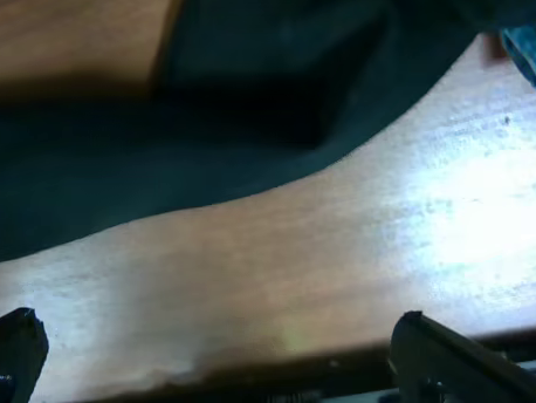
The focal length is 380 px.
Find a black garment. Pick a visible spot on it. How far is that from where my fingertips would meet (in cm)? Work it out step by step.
Where the fingertips would meet: pixel (217, 330), depth ≈ 9.5 cm
Black garment: pixel (303, 61), depth ≈ 18.8 cm
Ahead = object depth - fingertip depth = 18.8 - 9.5 = 9.3 cm
Right of the fingertips ≈ 4.3 cm
Down from the fingertips ≈ -9.9 cm
Straight-line distance = √(ahead² + right² + down²) = √(9.3² + 4.3² + (-9.9)²) = 14.2 cm
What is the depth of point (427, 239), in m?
0.25
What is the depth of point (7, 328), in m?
0.08
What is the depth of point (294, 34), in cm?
18.4
